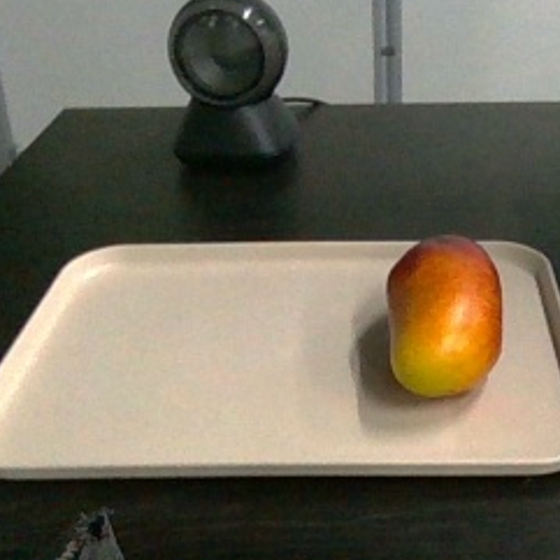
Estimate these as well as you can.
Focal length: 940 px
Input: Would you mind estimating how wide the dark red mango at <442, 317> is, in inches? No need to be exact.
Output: 2 in
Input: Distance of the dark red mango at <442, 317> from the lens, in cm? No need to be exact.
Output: 45 cm
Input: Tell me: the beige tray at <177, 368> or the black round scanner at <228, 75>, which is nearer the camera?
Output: the beige tray
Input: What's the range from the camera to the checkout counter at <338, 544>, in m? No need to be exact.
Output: 0.39 m
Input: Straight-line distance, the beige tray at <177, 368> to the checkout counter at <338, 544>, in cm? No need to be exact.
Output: 16 cm
